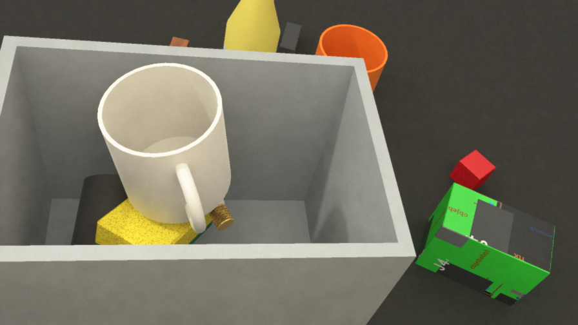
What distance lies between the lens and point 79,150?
1.888ft

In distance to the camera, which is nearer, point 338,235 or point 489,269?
point 338,235

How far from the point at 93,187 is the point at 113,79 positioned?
3.91 inches

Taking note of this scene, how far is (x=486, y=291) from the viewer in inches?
25.96

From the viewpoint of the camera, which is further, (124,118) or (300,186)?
(300,186)

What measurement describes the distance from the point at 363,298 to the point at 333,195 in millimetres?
135

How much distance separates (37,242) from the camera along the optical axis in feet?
1.841

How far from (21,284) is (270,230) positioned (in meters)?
0.316

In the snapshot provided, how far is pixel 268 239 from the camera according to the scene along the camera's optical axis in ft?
2.142

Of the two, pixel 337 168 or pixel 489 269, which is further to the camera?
pixel 489 269

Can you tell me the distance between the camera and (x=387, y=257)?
41.2cm

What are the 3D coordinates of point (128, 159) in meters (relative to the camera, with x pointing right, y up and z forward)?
(-0.115, 0.002, 0.425)

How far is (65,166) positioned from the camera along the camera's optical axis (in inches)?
23.31

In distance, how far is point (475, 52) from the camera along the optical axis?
36.64 inches

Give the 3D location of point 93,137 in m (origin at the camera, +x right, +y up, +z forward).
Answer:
(-0.186, 0.024, 0.562)

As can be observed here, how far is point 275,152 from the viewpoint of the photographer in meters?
0.613

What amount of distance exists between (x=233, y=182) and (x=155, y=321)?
0.221 metres
